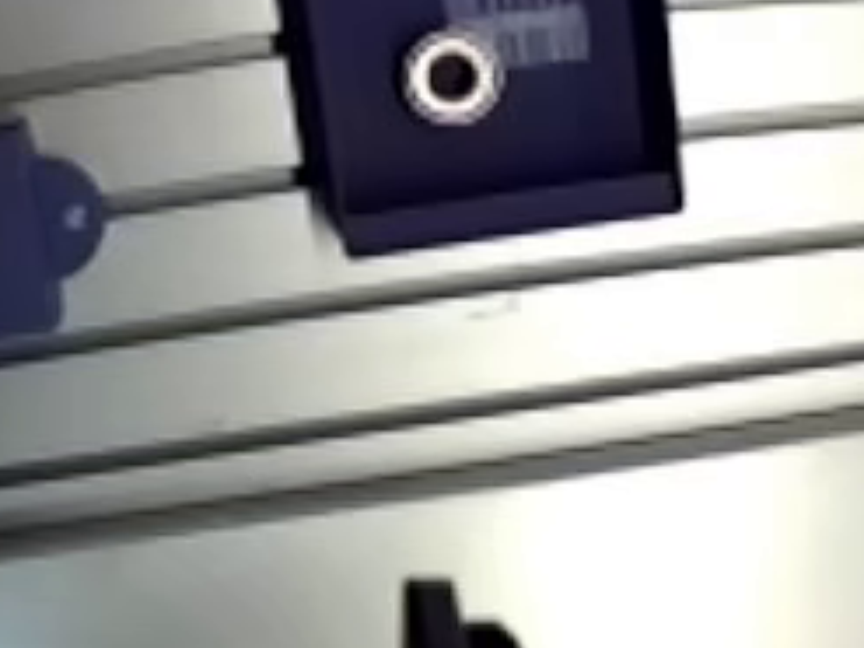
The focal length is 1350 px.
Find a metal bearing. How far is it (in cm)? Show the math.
Location: (452, 75)
Opposite edges: (454, 29), (454, 124)
Size in pixels = 124 - 29 = 95 px
Physical size ≈ 3.4 cm
Depth = focal length × physical size / size in pixels = 1350 × 3.4 / 95 = 48.3 cm
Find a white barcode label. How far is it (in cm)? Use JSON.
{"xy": [515, 5], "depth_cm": 45.9}
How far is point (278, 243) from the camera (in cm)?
49.7
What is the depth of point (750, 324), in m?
0.516
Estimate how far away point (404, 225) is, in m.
0.467
